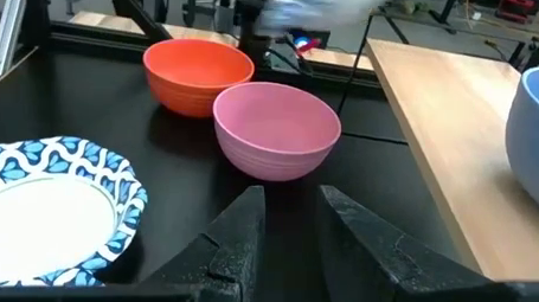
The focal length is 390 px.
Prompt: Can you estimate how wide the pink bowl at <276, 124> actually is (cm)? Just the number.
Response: 14.3

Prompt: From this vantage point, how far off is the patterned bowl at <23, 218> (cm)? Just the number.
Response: 35.1

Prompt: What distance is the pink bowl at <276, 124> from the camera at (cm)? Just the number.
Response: 51.5

